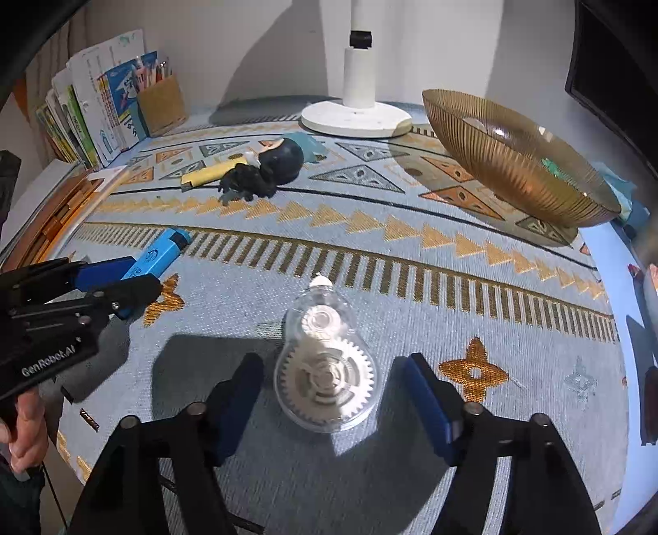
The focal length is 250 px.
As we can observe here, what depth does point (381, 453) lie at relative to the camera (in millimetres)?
98

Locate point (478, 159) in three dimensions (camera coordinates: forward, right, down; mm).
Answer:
(163, 122, -109)

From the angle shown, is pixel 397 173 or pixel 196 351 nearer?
pixel 196 351

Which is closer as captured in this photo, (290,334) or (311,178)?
(290,334)

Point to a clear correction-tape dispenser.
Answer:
(325,371)

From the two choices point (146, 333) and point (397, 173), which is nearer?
point (146, 333)

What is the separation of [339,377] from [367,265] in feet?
0.25

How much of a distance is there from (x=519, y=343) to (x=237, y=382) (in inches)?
6.23

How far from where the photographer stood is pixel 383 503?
8.4cm

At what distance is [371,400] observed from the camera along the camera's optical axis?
4.13 inches

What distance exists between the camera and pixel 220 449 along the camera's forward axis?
6.1 cm

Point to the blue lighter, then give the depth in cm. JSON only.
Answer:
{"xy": [158, 257], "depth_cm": 15.0}

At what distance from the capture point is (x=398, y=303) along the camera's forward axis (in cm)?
14.2

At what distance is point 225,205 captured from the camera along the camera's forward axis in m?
0.20

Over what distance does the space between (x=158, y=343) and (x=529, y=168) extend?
0.913 ft

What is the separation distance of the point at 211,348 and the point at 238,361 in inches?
0.76

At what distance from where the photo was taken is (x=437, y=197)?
0.20m

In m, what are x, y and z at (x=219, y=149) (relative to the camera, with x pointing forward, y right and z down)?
(0.272, -0.147, -0.185)

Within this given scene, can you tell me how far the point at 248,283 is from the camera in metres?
0.15
